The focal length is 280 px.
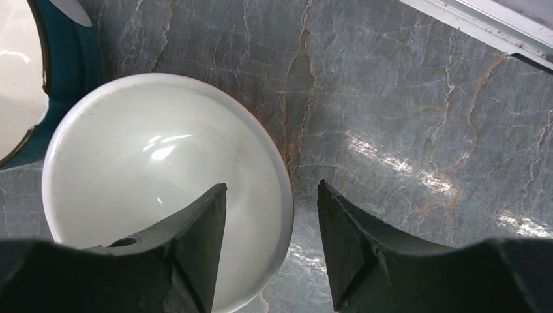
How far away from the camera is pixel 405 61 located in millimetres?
157

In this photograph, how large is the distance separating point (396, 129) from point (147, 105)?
135 mm

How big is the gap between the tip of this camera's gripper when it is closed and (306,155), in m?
0.035

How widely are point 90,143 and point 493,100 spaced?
21.3cm

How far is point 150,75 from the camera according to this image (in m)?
0.117

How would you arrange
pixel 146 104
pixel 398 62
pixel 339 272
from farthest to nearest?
pixel 398 62, pixel 146 104, pixel 339 272

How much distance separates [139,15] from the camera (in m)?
0.168

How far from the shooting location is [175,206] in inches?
6.68

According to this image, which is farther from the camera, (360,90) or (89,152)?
(360,90)

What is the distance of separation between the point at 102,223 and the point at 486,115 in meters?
0.219

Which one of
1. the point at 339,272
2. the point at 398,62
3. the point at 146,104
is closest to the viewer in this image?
the point at 339,272

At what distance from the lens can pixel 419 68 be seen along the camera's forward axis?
157 millimetres

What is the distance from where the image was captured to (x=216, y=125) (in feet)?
0.484

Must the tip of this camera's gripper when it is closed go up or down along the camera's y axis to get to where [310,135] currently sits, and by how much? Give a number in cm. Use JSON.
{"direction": "up", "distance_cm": 3.0}

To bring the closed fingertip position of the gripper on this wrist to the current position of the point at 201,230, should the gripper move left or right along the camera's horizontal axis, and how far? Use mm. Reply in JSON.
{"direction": "left", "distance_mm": 26}

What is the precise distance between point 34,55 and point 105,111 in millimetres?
93

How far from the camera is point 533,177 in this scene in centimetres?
16.0

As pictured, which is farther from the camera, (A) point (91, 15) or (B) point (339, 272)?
(A) point (91, 15)

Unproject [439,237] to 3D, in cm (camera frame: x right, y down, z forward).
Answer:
(10.1, 4.9, 17.2)

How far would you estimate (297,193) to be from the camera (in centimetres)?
17.7

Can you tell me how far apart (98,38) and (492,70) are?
8.74 inches

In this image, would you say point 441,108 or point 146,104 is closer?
point 146,104

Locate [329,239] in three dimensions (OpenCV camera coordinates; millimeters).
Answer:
(25, 37, 128)

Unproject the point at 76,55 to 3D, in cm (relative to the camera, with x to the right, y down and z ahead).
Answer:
(-9.3, -4.7, 13.0)

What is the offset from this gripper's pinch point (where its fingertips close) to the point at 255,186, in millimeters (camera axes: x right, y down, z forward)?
(-9, -1, 6)

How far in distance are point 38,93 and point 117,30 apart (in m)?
0.065

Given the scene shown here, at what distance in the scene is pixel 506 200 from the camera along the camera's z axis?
0.538 ft
